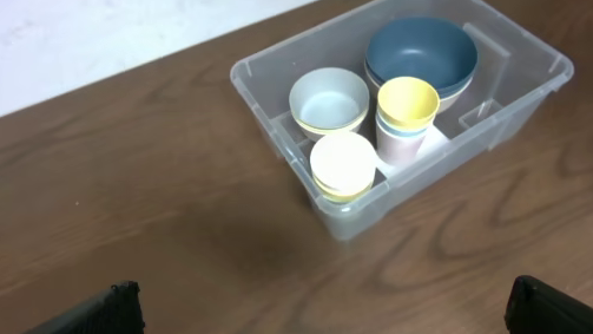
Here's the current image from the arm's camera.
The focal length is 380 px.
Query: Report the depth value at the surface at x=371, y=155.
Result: The camera is 44.5 centimeters from the surface at x=371, y=155.
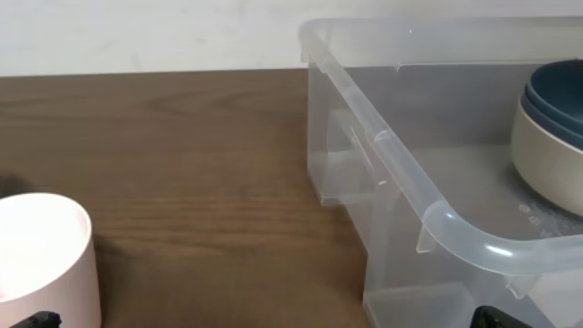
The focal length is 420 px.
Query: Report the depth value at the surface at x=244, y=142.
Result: The camera is 44.8 centimeters from the surface at x=244, y=142.
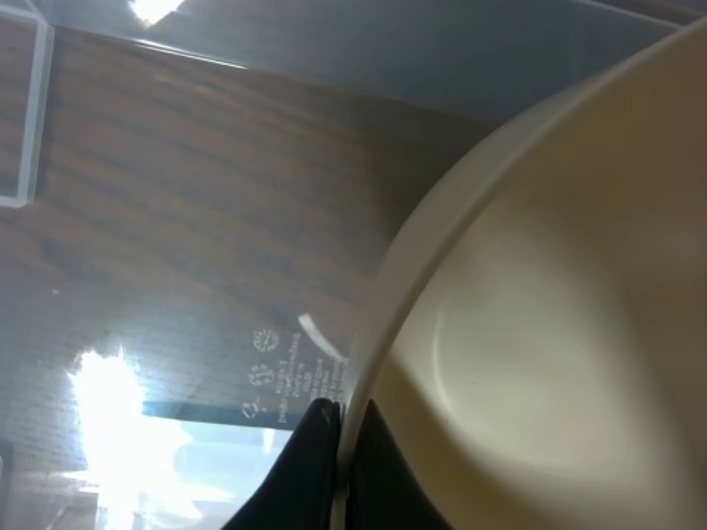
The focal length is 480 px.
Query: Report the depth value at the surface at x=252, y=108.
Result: The camera is 18.5 centimeters from the surface at x=252, y=108.
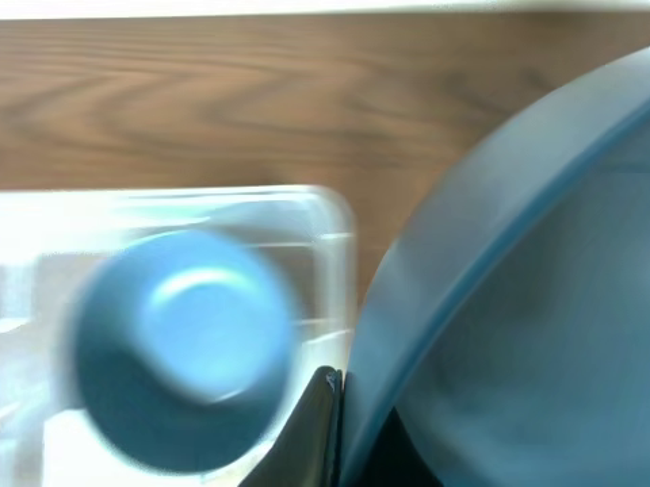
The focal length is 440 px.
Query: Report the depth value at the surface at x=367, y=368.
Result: The camera is 7.8 centimeters from the surface at x=367, y=368.
